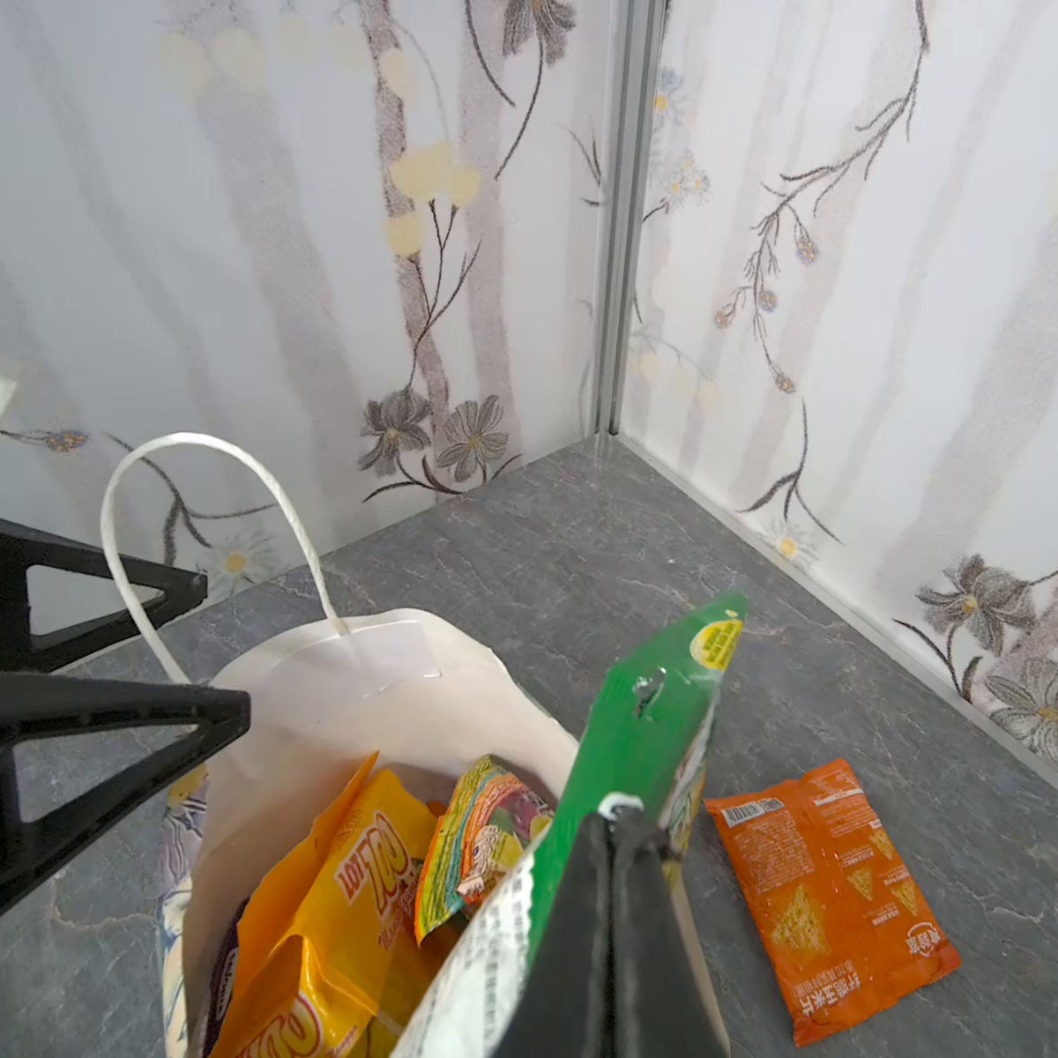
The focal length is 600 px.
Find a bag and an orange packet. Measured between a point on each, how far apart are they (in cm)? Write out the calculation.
Bag: pixel (390, 685), depth ≈ 30.2 cm
Orange packet: pixel (854, 942), depth ≈ 41.4 cm
Gap across the image ≈ 34.3 cm
Depth gap = 41.4 − 30.2 = 11.2 cm
Distance = √(gap across the image² + depth gap²) = √(34.3² + 11.2²) = 36.1 cm
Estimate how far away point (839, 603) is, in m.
0.657
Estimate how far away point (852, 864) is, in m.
0.439
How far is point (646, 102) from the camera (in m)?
0.628
